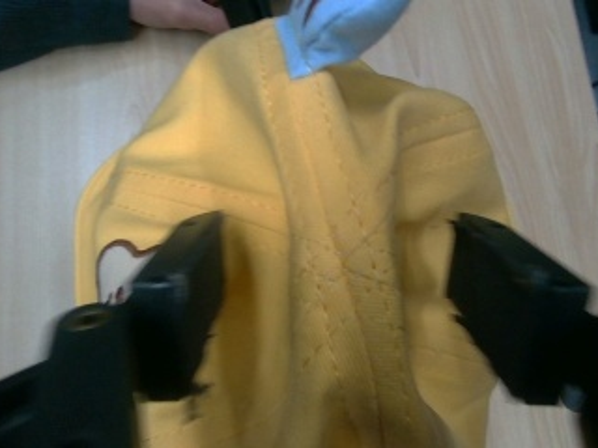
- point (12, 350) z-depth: 32.1 cm
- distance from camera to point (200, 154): 10.8 cm
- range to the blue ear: 10.2 cm
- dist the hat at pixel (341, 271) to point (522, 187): 38.7 cm
